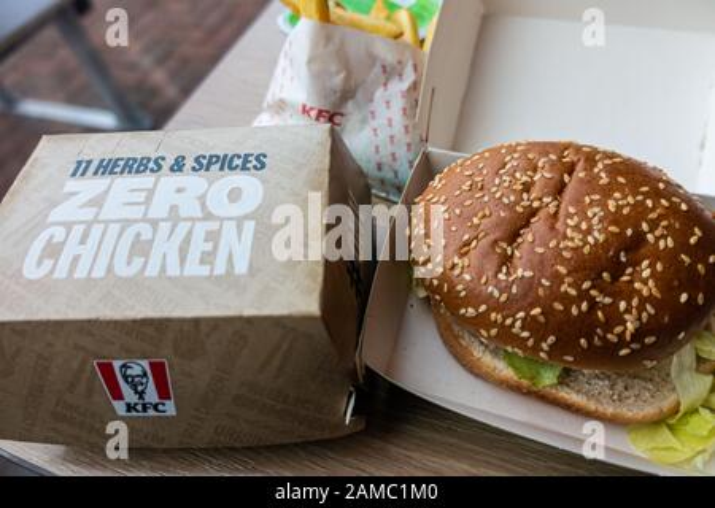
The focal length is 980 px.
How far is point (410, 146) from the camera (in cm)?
43.8
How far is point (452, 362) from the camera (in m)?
0.400
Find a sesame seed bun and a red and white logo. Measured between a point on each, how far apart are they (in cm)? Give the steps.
Sesame seed bun: at (574, 383), depth ≈ 38.1 cm
Red and white logo: at (137, 386), depth ≈ 35.7 cm
Offset in the image plane ≈ 16.5 cm
Depth offset = 38.1 - 35.7 = 2.4 cm
Total distance = sqrt(offset in the image plane^2 + depth offset^2) = sqrt(16.5^2 + 2.4^2) = 16.7 cm
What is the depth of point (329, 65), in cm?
42.8
